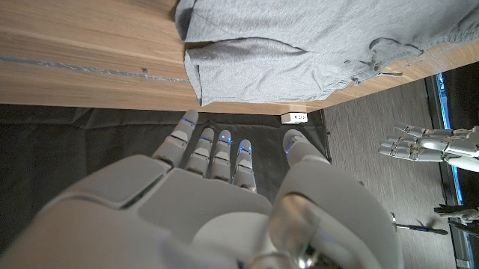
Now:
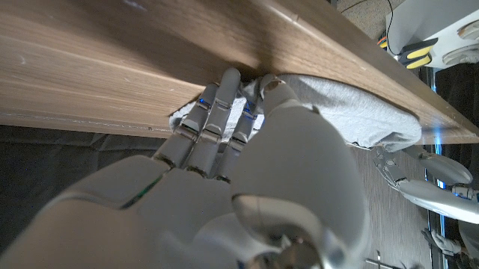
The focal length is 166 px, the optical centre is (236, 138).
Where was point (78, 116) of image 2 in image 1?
[40, 40]
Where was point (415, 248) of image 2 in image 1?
[430, 203]
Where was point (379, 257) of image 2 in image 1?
[394, 219]
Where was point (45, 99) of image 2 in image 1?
out of view
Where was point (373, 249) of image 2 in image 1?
[388, 212]
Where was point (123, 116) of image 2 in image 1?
[106, 29]
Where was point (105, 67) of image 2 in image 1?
out of view
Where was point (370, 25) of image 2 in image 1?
out of view
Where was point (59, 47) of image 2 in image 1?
out of view
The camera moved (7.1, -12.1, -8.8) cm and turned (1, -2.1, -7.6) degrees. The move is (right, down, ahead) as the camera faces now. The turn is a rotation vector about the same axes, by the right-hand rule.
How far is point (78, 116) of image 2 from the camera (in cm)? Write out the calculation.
In image 1: (40, 40)
Lens distortion: small, but non-square pixels can throw off triangulation
Depth by eye ~ 34.4 cm
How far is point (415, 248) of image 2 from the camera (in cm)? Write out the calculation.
In image 1: (430, 203)
Lens distortion: small, but non-square pixels can throw off triangulation
Depth by eye ~ 140.6 cm
